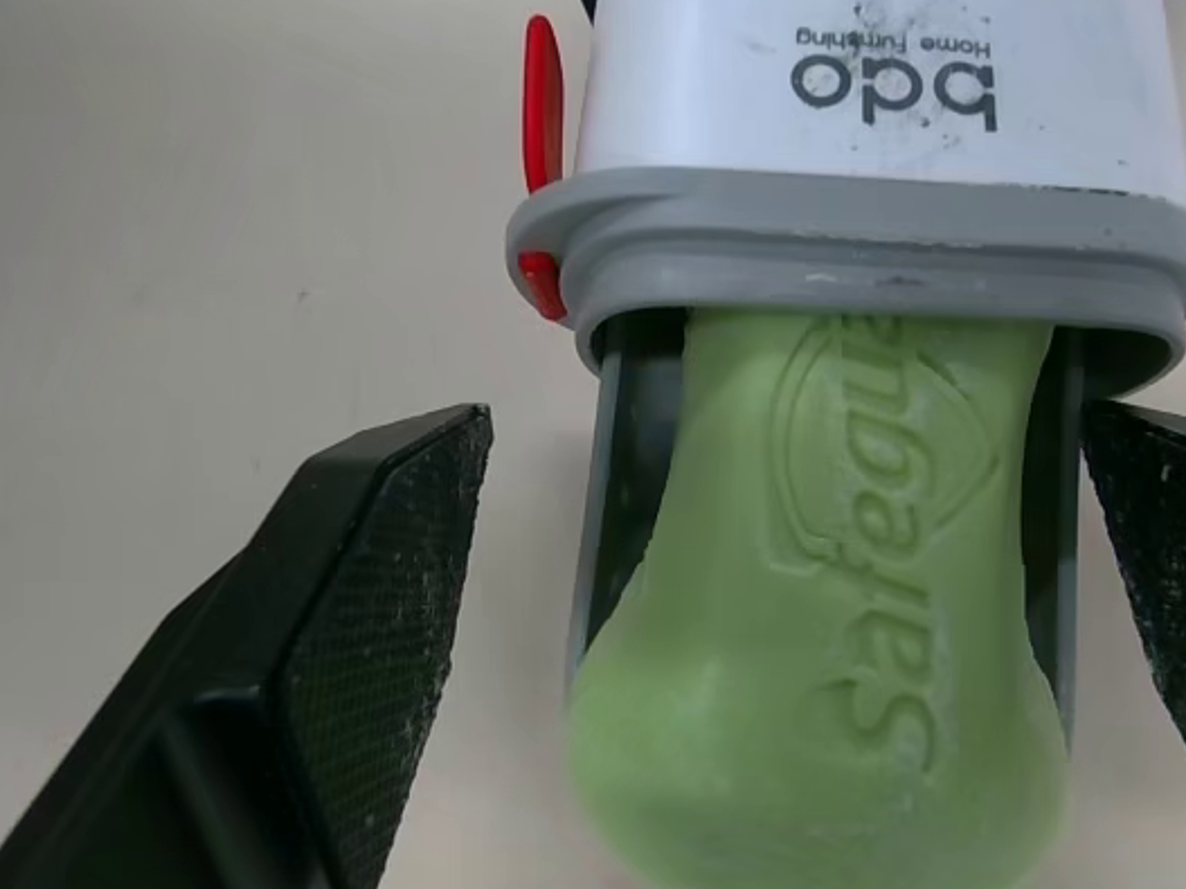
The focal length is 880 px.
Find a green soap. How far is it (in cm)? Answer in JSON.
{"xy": [815, 714], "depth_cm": 7.3}
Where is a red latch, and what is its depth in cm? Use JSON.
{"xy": [541, 277], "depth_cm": 9.1}
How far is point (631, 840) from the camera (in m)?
0.077
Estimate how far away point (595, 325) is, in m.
0.084
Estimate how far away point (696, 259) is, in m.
0.079
